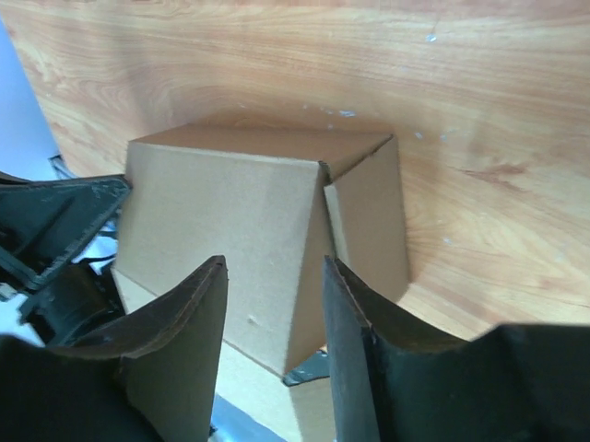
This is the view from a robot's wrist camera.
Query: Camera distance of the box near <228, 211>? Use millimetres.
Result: Depth: 189 millimetres.
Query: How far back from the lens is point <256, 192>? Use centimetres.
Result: Depth: 17.6 centimetres.
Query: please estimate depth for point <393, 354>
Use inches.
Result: The camera is 2.6 inches from point <393, 354>.
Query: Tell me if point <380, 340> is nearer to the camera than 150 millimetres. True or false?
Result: true
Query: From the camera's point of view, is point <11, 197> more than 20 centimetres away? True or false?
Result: true
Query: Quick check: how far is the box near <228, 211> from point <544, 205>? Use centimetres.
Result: Just about 13.2 centimetres.
